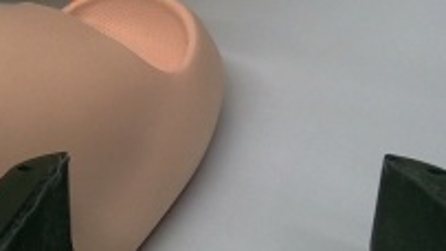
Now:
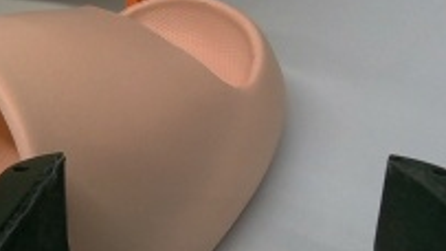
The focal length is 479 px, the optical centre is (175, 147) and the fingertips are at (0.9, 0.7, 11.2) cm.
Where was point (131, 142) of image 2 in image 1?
[54, 129]
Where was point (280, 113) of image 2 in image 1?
[217, 95]
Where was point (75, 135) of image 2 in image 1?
out of view
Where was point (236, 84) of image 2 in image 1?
[168, 70]
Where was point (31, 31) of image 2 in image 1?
out of view
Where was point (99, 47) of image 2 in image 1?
[23, 39]
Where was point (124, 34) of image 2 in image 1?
[53, 26]
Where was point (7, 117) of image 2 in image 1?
out of view
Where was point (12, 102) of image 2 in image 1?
out of view
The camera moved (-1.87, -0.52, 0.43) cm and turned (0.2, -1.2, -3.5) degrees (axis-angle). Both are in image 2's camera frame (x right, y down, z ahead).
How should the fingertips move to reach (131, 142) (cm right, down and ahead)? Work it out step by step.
In image 1: (54, 129)
Lens distortion: small
With the camera's turn undone = (54, 129) rotated by (-0.2, 1.2, 3.5) degrees = (66, 124)
Shift in x = 66 − 131 = -65 px
Pixels from centre = 66 − 175 = -109 px
Depth = (focal length × move right − pixels from centre × move ahead) ÷ shift = (479 × (-1.87) − (-109) × 0.43) ÷ (-65) = (-895.73 − (-46.87)) ÷ (-65) = -848.86 ÷ (-65) = 13.1 cm
Right of the camera = (x − centre x) × depth ÷ focal length = (131 − 175) × 13.1 ÷ 479 = -1.2 cm
Down from the camera = (y − centre y) × depth ÷ focal length = (142 − 147) × 13.1 ÷ 479 = -0.1 cm
From the fingertips = (right, down, depth) − fingertips = (-1.2, -0.1, 13.1) − (0.9, 0.7, 11.2) = (-2.1, -0.8, 1.9) cm
Between the fingers? no
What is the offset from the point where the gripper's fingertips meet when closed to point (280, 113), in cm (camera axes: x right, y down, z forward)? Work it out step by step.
In image 1: (217, 95)
Lens distortion: small
With the camera's turn undone = (217, 95) rotated by (-0.2, 1.2, 3.5) degrees = (230, 100)
Shift in x = 230 − 280 = -50 px
Pixels from centre = 230 − 175 = 55 px
Depth = (focal length × move right − pixels from centre × move ahead) ÷ shift = (479 × (-1.87) − 55 × 0.43) ÷ (-50) = (-895.73 − 23.65) ÷ (-50) = -919.38 ÷ (-50) = 18.4 cm
Right of the camera = (x − centre x) × depth ÷ focal length = (280 − 175) × 18.4 ÷ 479 = 4.0 cm
Down from the camera = (y − centre y) × depth ÷ focal length = (113 − 147) × 18.4 ÷ 479 = -1.3 cm
From the fingertips = (right, down, depth) − fingertips = (4.0, -1.3, 18.4) − (0.9, 0.7, 11.2) = (3.1, -2.0, 7.2) cm
Between the fingers? no
